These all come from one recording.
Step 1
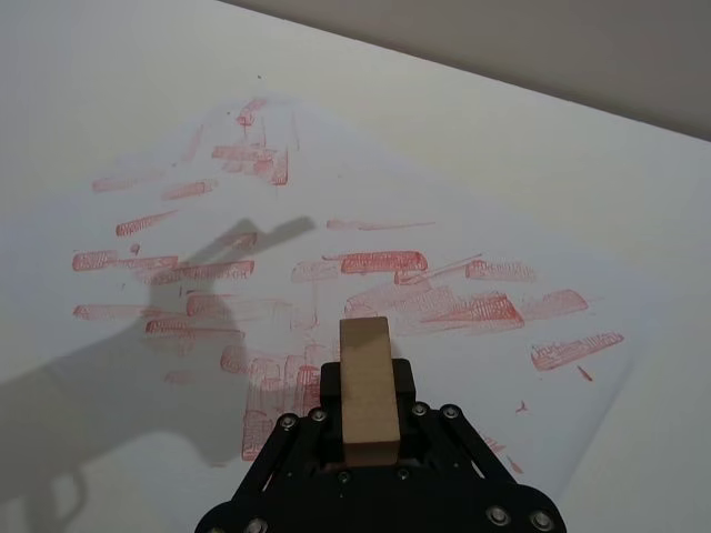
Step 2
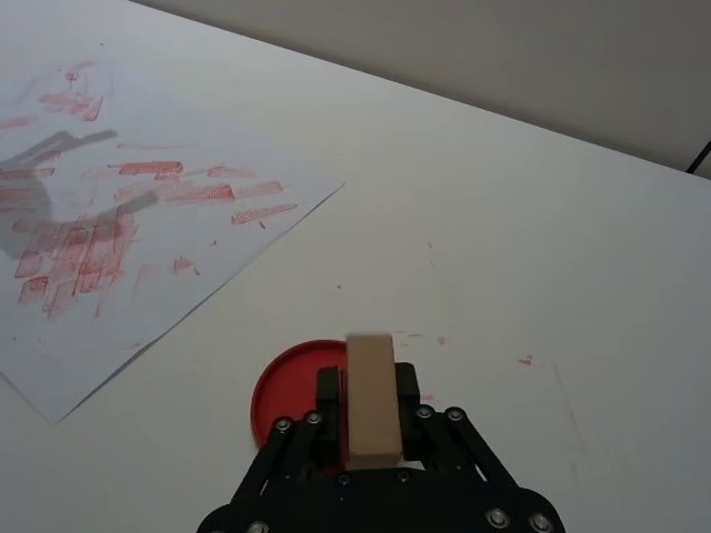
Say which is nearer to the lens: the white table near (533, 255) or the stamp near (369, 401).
stamp

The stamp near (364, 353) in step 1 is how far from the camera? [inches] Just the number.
6.0

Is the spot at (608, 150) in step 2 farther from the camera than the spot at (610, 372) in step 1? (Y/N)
Y

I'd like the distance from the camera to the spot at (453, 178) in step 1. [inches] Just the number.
8.3

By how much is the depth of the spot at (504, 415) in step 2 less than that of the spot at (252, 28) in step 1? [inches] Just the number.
4.1

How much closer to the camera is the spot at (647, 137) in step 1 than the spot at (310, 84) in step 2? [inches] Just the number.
6.0

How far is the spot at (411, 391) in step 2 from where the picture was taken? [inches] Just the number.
5.9

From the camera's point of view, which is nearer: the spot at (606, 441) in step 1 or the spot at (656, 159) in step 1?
spot at (606, 441) in step 1

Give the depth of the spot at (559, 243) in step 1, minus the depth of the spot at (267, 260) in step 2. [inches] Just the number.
-2.5

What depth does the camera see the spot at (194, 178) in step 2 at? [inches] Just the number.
11.4

